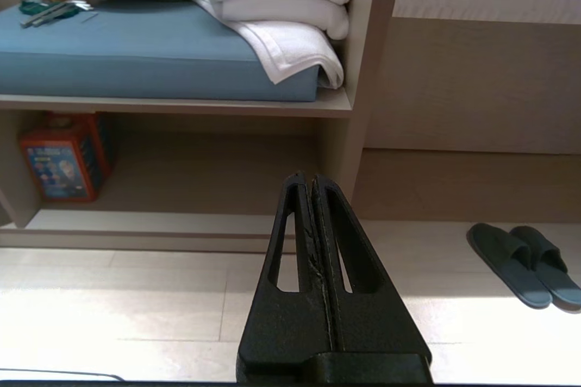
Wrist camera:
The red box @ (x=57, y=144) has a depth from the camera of 85.2 cm.
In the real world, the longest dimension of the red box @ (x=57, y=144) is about 21.9 cm.
